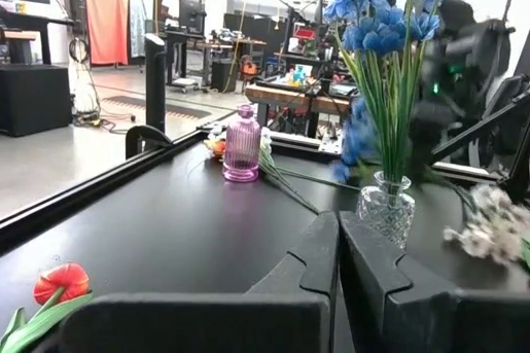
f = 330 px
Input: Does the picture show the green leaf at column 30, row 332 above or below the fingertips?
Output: below
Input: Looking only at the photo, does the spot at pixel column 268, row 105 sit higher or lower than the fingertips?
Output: higher
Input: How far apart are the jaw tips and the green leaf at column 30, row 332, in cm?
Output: 26.6
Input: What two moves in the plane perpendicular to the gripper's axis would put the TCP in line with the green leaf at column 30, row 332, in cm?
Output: left by 21.2, down by 13.6
